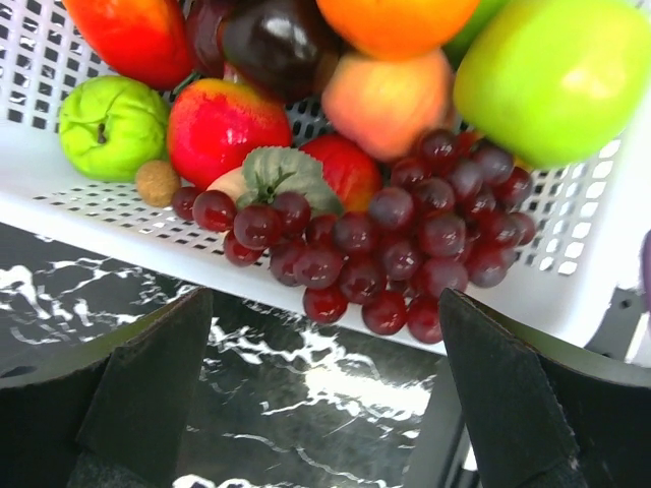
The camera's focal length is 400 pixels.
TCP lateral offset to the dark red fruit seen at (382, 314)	0.025 m to the right
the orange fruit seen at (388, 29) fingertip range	0.112 m
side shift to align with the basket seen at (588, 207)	0.130 m to the right
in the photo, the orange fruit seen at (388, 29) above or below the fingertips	above
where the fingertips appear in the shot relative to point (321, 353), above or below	above
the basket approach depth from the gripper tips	0.059 m
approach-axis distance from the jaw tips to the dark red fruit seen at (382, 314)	0.007 m
